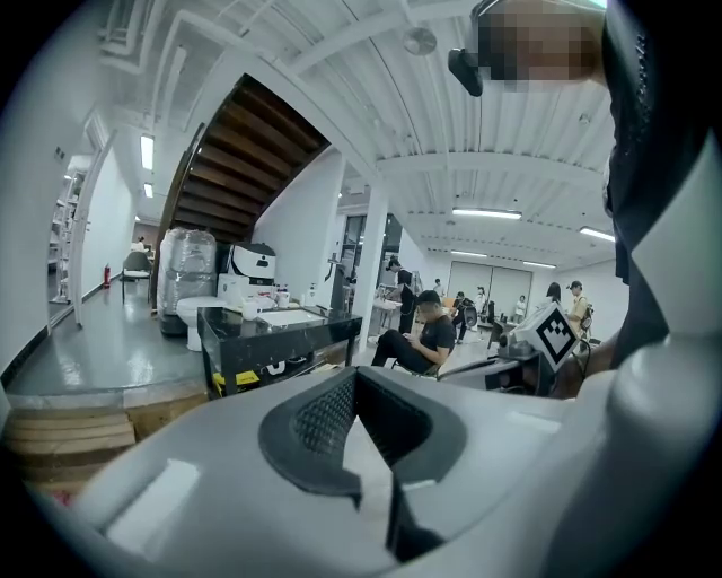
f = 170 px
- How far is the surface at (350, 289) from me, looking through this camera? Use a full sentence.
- The depth at the surface at (350, 289) is 2.94 meters.
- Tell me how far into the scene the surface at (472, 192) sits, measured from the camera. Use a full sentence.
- The depth at the surface at (472, 192) is 2.44 meters.
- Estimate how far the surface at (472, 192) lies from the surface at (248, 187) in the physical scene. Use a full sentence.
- In the real scene, the surface at (248, 187) and the surface at (472, 192) are separated by 3.56 meters, point to point.
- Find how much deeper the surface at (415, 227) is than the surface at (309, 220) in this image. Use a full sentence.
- The depth of the surface at (415, 227) exceeds that of the surface at (309, 220) by 2.46 meters.
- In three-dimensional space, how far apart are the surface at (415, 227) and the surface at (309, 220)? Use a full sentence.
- The distance separating the surface at (415, 227) and the surface at (309, 220) is roughly 3.39 meters.
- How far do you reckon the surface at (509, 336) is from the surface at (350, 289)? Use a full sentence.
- Between the surface at (509, 336) and the surface at (350, 289), the distance is 2.78 meters.
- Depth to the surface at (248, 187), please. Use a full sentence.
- Measured from the camera, the surface at (248, 187) is 1.94 meters away.
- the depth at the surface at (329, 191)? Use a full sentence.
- The surface at (329, 191) has a depth from the camera of 1.90 meters.
